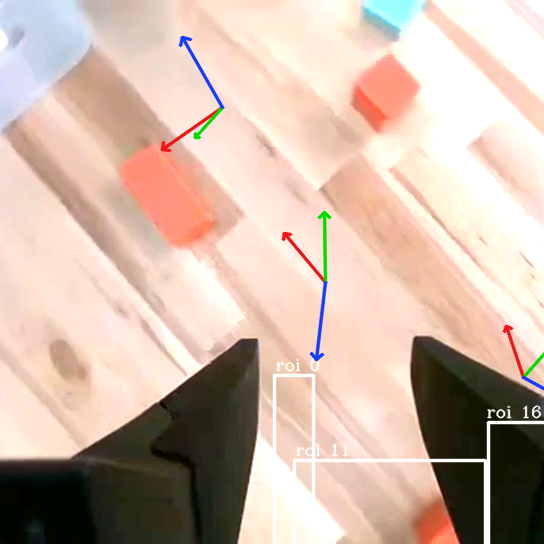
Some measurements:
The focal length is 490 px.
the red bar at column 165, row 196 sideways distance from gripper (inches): left: 3.7
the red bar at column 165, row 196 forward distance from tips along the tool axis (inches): 8.4
